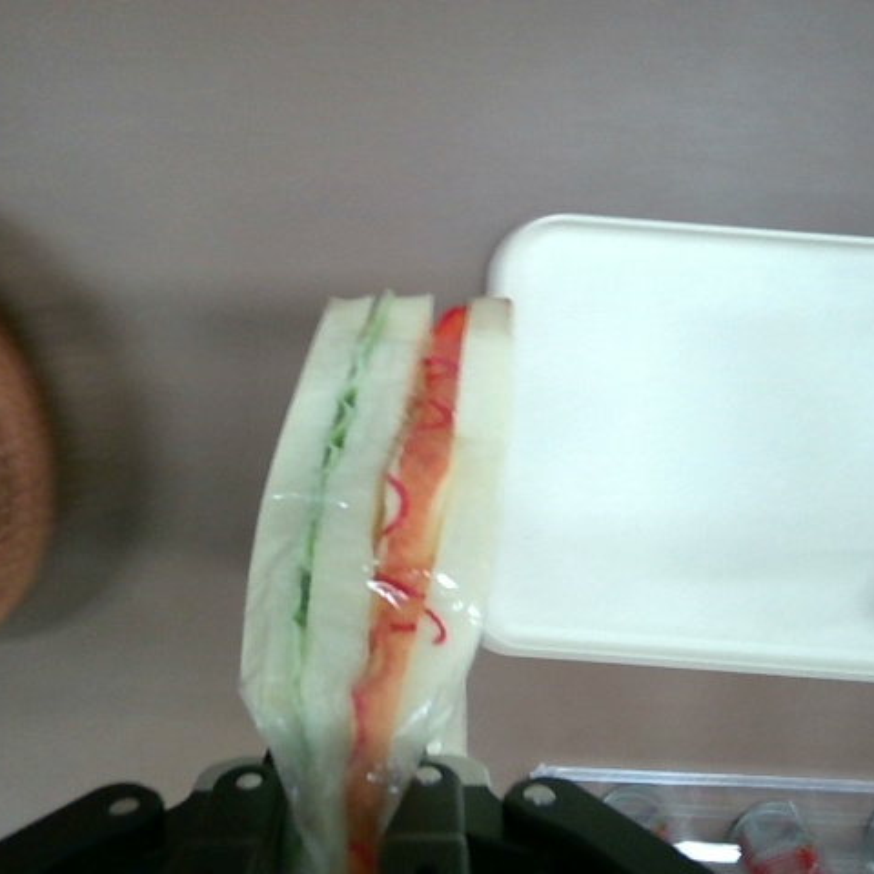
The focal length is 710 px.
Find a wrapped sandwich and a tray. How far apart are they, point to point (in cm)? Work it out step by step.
Wrapped sandwich: pixel (381, 545), depth ≈ 14.8 cm
Tray: pixel (738, 437), depth ≈ 40.4 cm
Offset in the image plane ≈ 18.1 cm
Depth offset = 40.4 - 14.8 = 25.6 cm
Straight-line distance = sqrt(offset in the image plane^2 + depth offset^2) = sqrt(18.1^2 + 25.6^2) = 31.4 cm
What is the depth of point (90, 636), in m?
0.46
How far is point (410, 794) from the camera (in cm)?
10.9
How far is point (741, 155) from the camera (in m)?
0.36
